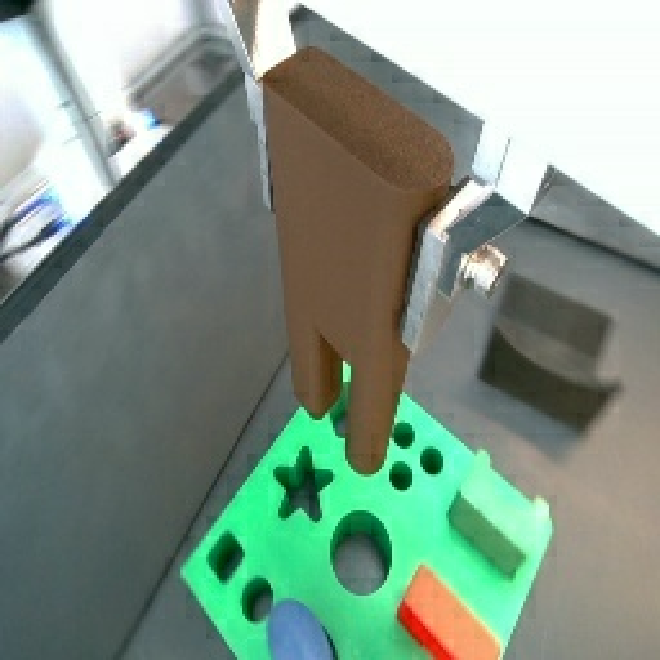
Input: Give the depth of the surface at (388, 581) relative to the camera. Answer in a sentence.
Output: Relative to the camera, the surface at (388, 581) sits at a depth of 33.1 centimeters.
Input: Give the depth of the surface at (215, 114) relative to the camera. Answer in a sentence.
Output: Relative to the camera, the surface at (215, 114) sits at a depth of 45.5 centimeters.
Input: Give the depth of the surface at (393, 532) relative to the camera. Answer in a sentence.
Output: Relative to the camera, the surface at (393, 532) sits at a depth of 34.9 centimeters.
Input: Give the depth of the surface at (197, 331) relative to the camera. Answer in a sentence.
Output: Relative to the camera, the surface at (197, 331) sits at a depth of 42.4 centimeters.
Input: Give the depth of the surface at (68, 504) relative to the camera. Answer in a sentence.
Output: Relative to the camera, the surface at (68, 504) sits at a depth of 34.2 centimeters.
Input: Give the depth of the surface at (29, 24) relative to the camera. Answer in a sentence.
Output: Relative to the camera, the surface at (29, 24) sits at a depth of 43.3 centimeters.
